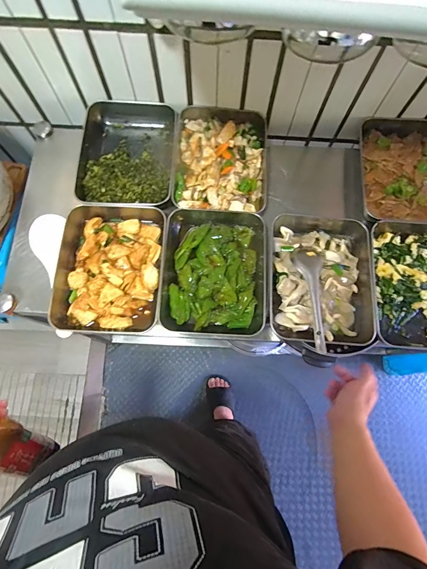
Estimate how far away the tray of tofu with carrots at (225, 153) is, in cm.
68.4
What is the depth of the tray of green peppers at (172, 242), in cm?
66.0
